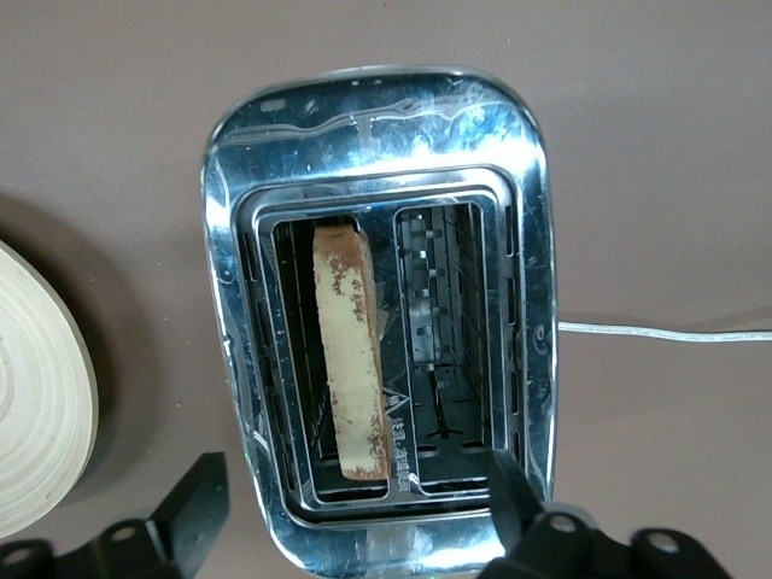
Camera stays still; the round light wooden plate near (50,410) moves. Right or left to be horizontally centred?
Right
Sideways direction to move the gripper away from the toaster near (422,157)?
Left
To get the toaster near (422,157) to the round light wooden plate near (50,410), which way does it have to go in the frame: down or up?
Down
